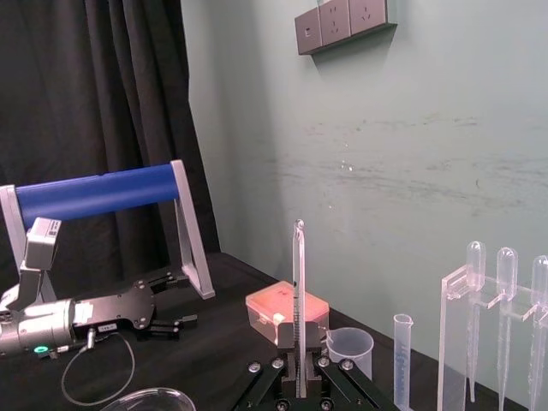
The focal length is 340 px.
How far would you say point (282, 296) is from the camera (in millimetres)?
554

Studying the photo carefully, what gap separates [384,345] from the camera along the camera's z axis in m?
0.49

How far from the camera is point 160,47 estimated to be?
93.0 cm

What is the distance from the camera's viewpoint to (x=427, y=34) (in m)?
0.61

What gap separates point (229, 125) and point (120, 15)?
48.5cm

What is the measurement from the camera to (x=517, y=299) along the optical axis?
0.26 metres

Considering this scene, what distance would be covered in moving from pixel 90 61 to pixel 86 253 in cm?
63.6

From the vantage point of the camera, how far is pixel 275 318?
49.9cm

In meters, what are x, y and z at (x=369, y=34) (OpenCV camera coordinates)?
(0.193, -0.370, 0.701)

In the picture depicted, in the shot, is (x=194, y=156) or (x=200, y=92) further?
(x=200, y=92)

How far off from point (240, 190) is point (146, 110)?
1.634 feet

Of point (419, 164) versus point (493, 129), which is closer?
point (493, 129)

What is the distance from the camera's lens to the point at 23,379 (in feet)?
1.66

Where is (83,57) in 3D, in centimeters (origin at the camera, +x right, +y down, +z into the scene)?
(-61.6, -48.7, 106.1)

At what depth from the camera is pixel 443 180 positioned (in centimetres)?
65.6

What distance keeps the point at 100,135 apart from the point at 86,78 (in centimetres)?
18.2

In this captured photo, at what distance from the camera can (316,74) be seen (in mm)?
857

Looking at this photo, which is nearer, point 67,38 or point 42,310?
point 42,310

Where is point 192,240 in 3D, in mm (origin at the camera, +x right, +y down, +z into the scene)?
(-170, 58, 673)

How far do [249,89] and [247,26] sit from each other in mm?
184

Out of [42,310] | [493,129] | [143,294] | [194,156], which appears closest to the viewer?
[42,310]

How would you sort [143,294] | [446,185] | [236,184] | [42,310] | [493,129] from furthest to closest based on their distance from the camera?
[236,184] → [446,185] → [493,129] → [143,294] → [42,310]

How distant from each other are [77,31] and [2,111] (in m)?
0.35
